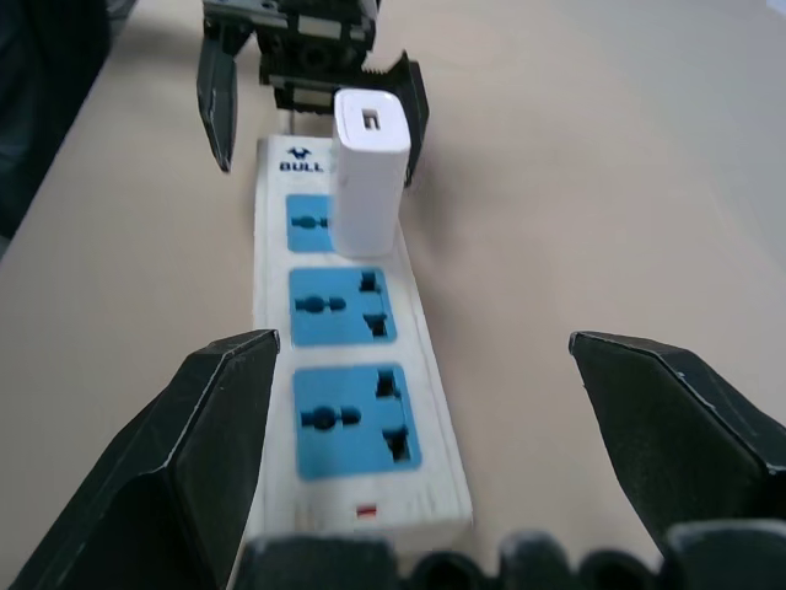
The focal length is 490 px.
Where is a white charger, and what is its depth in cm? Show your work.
Location: (370, 125)
Edge pixels: (368, 256), (372, 90)
Size in pixels = √((372 − 368)² + (256 − 90)²) = 166 px
Physical size ≈ 6.1 cm
Distance = focal length × physical size / size in pixels = 490 × 6.1 / 166 = 18.0 cm
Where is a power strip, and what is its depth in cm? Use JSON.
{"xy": [361, 457], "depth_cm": 14.2}
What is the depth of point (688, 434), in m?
0.069
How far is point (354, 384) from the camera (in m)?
0.156
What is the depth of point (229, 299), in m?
0.207
